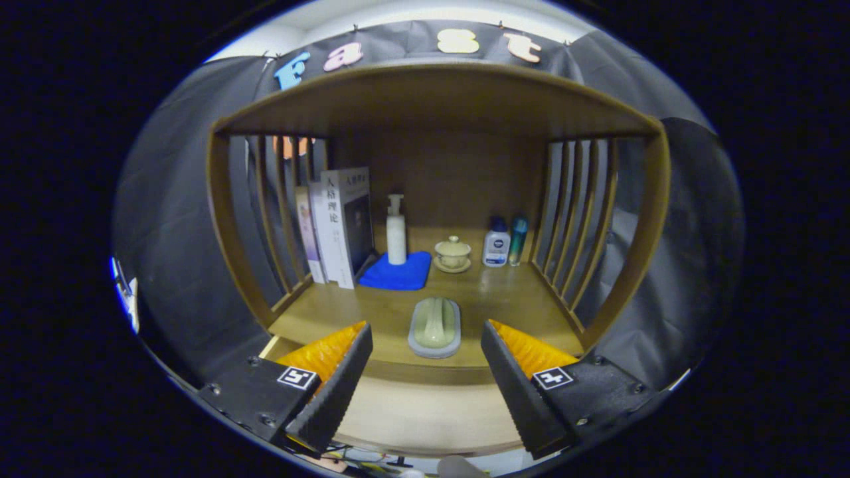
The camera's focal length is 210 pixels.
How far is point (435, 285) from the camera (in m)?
0.440
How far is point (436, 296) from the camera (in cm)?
40.1
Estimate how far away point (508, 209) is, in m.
0.485
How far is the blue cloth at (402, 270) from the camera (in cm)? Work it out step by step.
Actual size ≈ 13.5 cm
Edge pixels: (366, 270), (428, 270)
Apparent size = 428 - 366 = 62 px
Depth = focal length · actual size / apparent size = 210 · 13.5 / 62 = 45.7 cm
